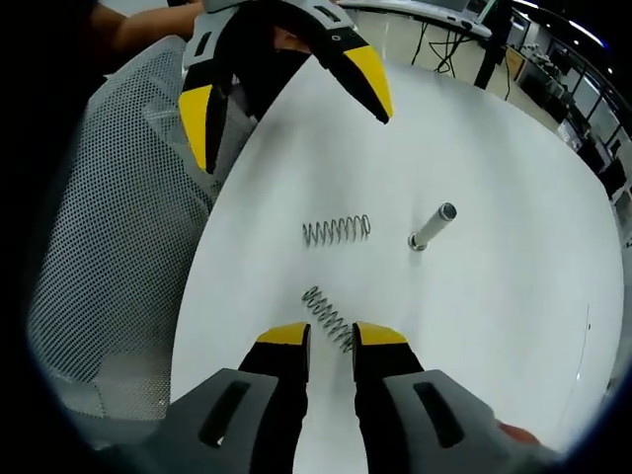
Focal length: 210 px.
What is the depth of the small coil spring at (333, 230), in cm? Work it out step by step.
Real span ≈ 5.5 cm
Opposite edges: (303, 235), (371, 225)
Apparent span = √((371 - 303)² + (235 - 225)²) = 69 px
Distance from the camera = focal length × real span / apparent span = 210 × 5.5 / 69 = 16.7 cm
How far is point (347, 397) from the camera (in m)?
0.117
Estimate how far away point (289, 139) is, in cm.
21.0
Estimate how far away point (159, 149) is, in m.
0.140
